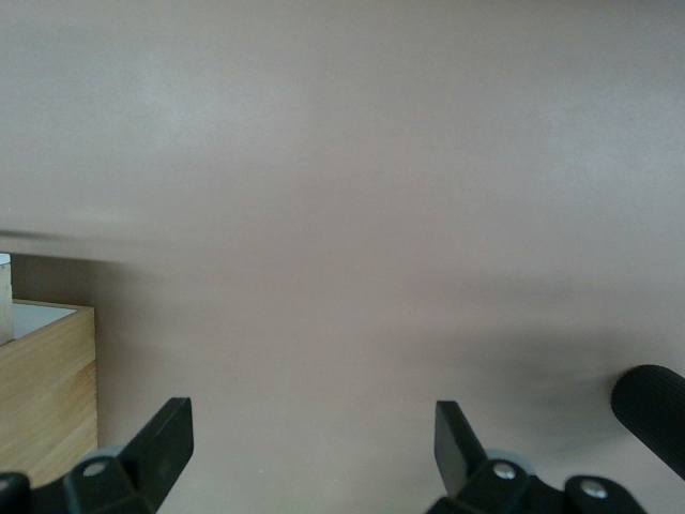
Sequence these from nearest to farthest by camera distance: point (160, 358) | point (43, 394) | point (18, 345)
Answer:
point (18, 345), point (43, 394), point (160, 358)

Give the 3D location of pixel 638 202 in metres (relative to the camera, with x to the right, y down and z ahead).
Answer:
(0.358, -0.068, 0.501)

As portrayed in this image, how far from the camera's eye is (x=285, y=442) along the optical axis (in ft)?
1.903

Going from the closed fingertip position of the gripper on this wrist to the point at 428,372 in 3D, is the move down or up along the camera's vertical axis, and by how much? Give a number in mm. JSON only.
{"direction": "down", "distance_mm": 92}

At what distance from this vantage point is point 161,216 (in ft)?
1.710

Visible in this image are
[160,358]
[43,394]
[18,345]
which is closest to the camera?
[18,345]

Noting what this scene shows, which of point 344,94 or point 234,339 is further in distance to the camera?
point 234,339

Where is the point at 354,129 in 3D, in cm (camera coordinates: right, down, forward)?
(1.1, -15.4, 49.3)

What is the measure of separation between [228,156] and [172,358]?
0.920ft

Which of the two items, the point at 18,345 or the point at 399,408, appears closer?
the point at 18,345

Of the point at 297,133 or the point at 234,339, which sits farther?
the point at 234,339

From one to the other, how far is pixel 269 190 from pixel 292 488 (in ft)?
1.399

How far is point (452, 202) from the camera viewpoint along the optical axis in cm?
50.7

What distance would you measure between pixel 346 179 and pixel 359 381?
0.268 metres

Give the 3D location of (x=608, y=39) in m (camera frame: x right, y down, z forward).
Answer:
(0.299, -0.250, 0.466)

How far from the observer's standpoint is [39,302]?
54.6 cm

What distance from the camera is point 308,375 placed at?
0.558 meters

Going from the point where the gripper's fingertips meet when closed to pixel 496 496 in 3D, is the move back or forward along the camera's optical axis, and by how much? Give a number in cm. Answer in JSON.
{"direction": "back", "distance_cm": 6.9}

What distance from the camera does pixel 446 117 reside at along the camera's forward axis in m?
0.487

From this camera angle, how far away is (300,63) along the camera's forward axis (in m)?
0.481

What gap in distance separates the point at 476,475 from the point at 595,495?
0.085ft

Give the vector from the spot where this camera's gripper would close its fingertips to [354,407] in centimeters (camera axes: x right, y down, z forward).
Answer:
(2.4, 14.4, 40.2)

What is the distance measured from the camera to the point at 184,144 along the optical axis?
1.648 feet

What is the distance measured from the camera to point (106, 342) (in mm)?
558

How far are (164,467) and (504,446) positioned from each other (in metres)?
0.559

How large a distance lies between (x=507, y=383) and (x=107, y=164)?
0.588 metres

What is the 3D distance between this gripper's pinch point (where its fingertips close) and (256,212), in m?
0.384
